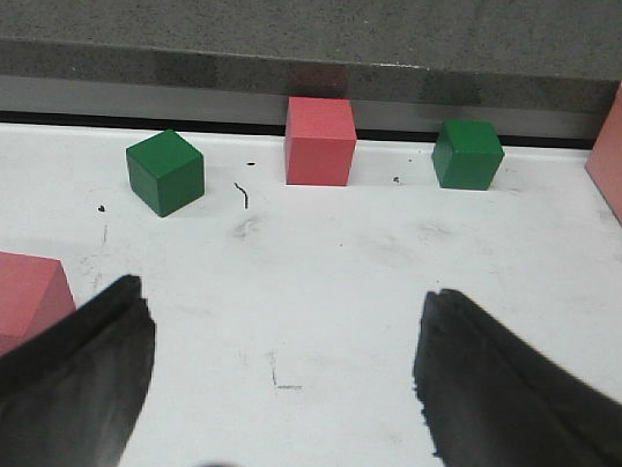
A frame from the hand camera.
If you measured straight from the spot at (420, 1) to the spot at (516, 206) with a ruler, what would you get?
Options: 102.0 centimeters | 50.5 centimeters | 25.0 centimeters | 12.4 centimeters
25.0 centimeters
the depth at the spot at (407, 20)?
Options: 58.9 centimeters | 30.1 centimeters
58.9 centimeters
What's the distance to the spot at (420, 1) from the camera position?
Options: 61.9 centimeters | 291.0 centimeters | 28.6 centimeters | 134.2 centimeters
61.9 centimeters
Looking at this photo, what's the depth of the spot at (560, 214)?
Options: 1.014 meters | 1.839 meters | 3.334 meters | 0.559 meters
0.559 meters
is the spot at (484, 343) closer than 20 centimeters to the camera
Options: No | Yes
Yes
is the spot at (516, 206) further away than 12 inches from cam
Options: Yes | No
Yes
